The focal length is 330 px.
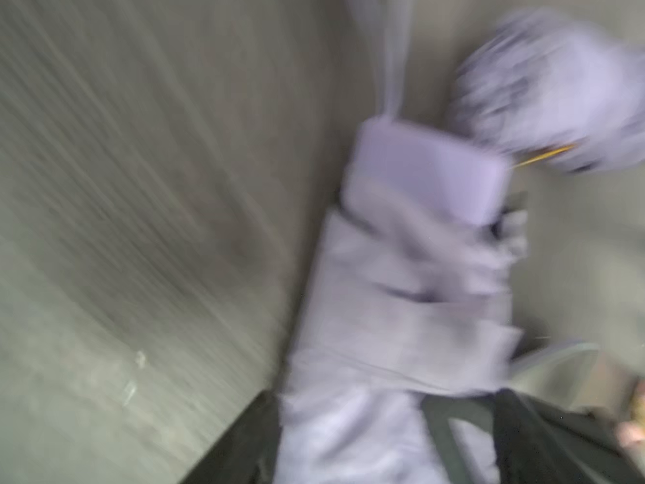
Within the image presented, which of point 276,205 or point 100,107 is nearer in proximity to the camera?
point 100,107

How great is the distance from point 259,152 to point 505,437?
11.2 cm

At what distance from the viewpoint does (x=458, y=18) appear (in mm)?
145

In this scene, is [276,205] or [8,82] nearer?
[8,82]

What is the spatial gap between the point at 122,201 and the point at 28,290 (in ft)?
0.105

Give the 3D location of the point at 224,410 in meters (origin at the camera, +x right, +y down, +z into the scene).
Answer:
(-0.037, 0.063, 0.144)

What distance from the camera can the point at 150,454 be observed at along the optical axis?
0.442 ft

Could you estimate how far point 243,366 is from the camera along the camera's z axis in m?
0.142

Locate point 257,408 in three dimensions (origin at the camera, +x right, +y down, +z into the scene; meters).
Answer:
(-0.016, 0.040, 0.092)

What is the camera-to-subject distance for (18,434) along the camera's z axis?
0.116 m

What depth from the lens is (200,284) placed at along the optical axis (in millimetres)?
127

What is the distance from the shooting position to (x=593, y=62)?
0.409ft

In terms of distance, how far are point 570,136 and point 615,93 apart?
33 mm

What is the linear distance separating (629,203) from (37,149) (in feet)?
1.497

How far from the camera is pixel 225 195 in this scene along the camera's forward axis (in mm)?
122

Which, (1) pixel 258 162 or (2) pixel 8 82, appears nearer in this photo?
(2) pixel 8 82

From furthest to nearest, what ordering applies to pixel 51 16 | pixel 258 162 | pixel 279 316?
1. pixel 279 316
2. pixel 258 162
3. pixel 51 16

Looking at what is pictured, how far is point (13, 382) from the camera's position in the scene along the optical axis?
0.369 feet

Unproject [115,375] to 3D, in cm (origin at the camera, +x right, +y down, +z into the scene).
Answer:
(-6.5, 4.0, 12.3)

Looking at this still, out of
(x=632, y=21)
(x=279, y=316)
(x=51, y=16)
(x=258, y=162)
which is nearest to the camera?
(x=51, y=16)

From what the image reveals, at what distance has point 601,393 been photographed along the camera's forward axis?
388mm

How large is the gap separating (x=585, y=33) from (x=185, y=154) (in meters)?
0.169

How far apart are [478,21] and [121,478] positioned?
0.235 m
